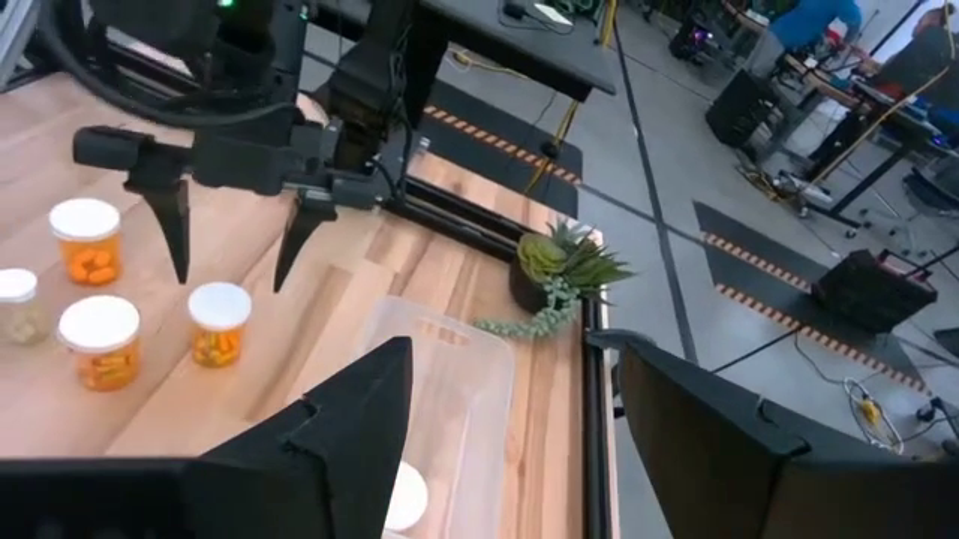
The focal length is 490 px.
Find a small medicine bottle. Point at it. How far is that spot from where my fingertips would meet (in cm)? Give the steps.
Where the fingertips would meet: pixel (522, 355), depth ≈ 10.9 cm
Small medicine bottle: pixel (98, 328), depth ≈ 33.7 cm
Forward = object depth − fingertip depth = 33.7 − 10.9 = 22.8 cm
Right of the fingertips ≈ -27.4 cm
Down from the fingertips ≈ 2.1 cm
Distance = √(forward² + right² + down²) = √(22.8² + (-27.4)² + 2.1²) = 35.7 cm
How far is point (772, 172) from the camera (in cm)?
408.9
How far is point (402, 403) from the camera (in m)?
0.09
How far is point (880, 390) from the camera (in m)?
2.53
